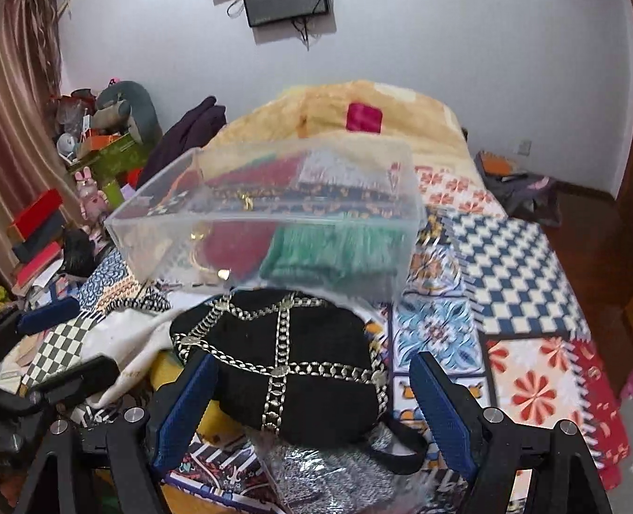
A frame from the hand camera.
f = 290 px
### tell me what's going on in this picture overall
it's a cluttered bedroom with a bed covered in colourful patterned fabric, seen from behind a black gripper with blue pads. various bits of cloth and other items are spread over the bed, and more stuff is piled up along the left side near a curtain. the wall at the back is plain and pale.

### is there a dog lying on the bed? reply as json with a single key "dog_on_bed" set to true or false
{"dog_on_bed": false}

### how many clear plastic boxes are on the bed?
just one

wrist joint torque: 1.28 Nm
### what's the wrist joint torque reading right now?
1.28 Nm

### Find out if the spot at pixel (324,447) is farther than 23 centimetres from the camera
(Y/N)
N.

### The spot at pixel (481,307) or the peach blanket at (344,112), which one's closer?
spot at pixel (481,307)

